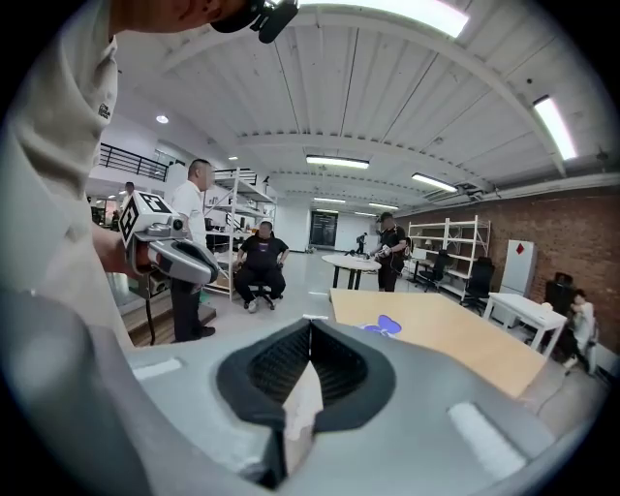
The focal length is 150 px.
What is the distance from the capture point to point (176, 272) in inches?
6.03

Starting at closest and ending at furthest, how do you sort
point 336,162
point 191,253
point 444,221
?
point 191,253 < point 336,162 < point 444,221

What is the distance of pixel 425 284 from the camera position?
3.58m

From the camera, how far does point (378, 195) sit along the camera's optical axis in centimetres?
494.2

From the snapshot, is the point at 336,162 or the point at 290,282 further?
the point at 290,282

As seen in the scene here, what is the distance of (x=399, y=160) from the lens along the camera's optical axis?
2566mm

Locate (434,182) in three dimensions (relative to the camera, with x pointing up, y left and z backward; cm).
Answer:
(134.7, -260.1, -236.9)

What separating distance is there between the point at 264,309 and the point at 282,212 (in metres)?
4.16

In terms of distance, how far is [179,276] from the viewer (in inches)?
6.12

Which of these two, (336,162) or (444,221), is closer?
(336,162)

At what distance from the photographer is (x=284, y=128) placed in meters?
2.10

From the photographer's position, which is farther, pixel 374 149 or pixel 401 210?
pixel 401 210

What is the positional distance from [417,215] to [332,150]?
474.3 centimetres

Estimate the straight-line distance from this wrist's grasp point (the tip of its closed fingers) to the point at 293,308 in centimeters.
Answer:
223.9

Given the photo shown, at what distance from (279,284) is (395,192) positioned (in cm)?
433.5

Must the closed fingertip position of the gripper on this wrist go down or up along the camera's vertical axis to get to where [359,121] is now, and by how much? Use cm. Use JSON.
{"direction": "up", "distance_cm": 195.2}

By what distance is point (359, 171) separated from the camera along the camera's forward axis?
141.48 inches

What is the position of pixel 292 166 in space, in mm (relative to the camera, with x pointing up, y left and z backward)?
(2223, 521, -3702)

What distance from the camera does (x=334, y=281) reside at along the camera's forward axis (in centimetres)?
265.4

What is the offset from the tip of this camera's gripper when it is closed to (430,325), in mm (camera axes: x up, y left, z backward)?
(-361, -637, -475)

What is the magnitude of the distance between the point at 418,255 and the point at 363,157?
128.17 inches

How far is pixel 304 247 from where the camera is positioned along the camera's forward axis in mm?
5567

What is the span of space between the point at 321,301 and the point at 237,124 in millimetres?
3480

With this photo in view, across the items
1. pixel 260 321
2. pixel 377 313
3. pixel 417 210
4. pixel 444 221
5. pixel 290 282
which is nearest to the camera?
pixel 377 313

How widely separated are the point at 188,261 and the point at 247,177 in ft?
24.41

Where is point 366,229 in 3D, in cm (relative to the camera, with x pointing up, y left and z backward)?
(69.4, -222.0, -555.7)

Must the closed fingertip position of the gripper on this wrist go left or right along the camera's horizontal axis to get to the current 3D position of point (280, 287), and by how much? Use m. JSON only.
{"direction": "left", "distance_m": 0.454}
